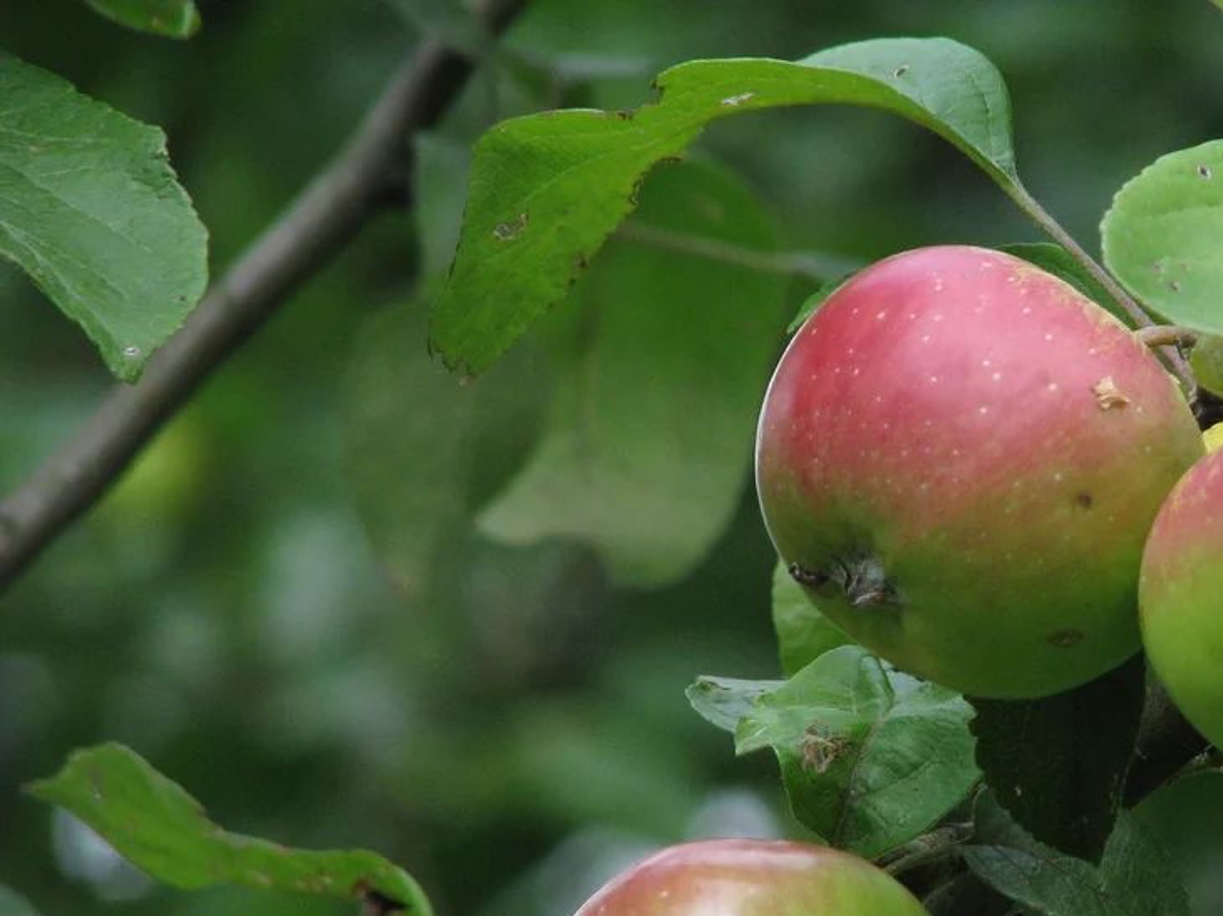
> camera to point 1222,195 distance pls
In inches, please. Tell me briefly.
About 19.9 in.
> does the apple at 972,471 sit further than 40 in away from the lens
no
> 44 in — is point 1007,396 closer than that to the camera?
yes
